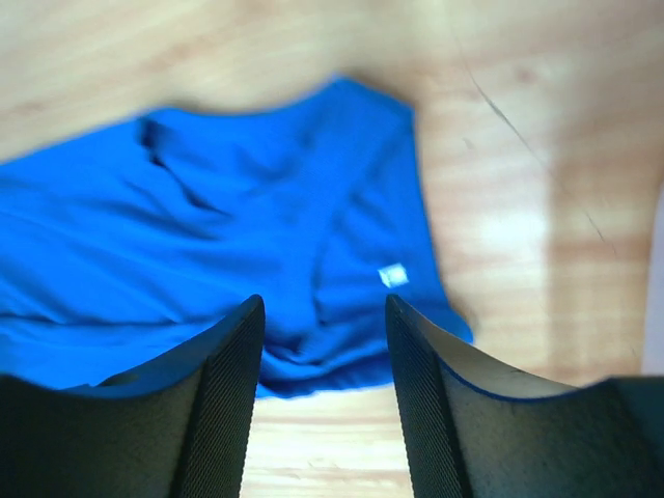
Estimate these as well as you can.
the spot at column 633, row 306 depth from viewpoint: 26 cm
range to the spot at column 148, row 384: 7 cm
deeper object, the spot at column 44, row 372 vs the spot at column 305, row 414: The spot at column 44, row 372
